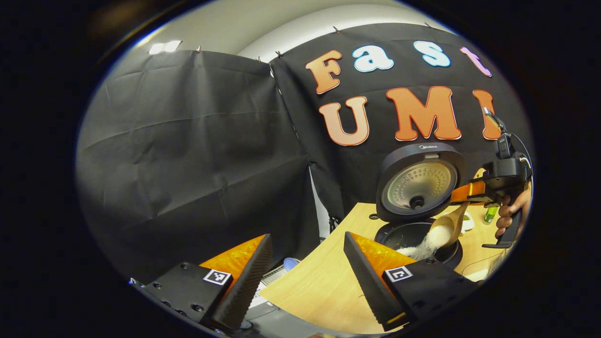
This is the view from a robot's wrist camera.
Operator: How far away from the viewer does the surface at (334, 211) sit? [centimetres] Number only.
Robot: 128.9
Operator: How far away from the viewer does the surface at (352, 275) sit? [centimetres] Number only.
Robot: 35.4
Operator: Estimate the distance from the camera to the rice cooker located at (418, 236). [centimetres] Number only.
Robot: 31.0
